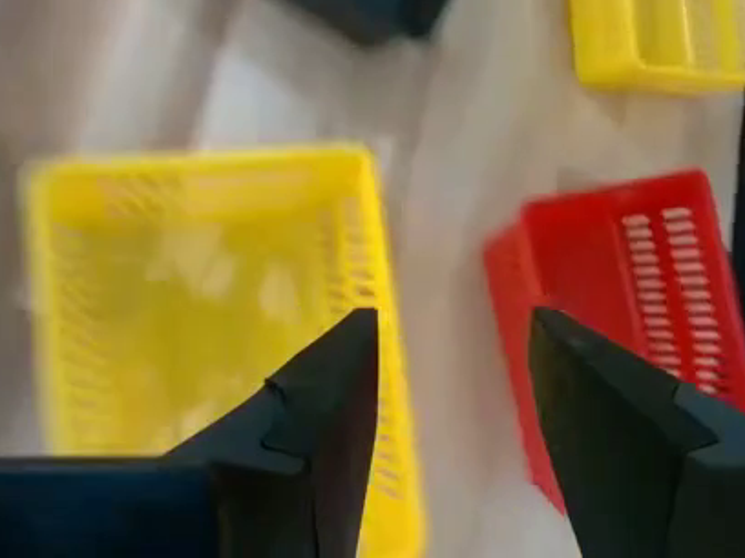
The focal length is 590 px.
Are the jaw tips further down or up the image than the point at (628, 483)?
up
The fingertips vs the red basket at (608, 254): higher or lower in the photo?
lower
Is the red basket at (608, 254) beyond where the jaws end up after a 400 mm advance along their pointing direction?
no
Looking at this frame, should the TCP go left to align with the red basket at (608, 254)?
no
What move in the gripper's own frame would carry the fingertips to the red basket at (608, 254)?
103 mm to the right / 69 mm down / 214 mm forward
